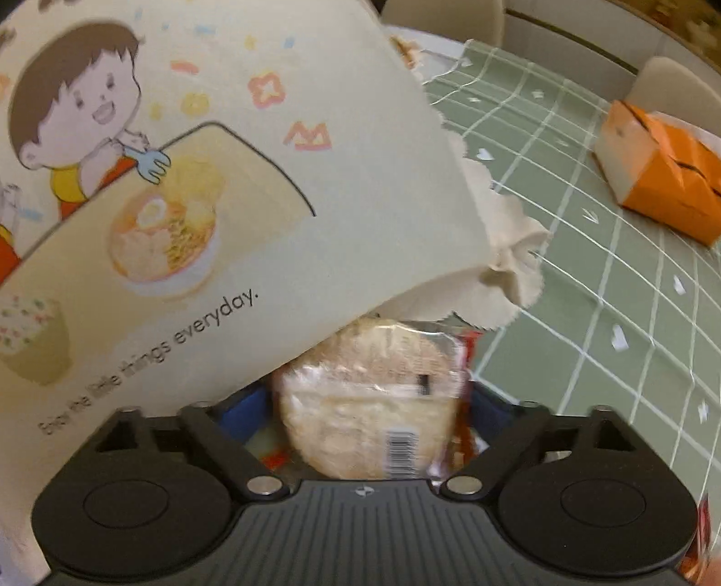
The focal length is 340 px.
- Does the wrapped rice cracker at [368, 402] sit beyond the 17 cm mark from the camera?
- nope
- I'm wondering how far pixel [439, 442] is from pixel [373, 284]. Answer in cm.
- 6.8 cm
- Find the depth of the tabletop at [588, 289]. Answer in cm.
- 18.0 cm
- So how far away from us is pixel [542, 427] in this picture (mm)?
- 71 mm
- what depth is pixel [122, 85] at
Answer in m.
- 0.072 m
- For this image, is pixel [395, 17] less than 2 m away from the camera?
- yep
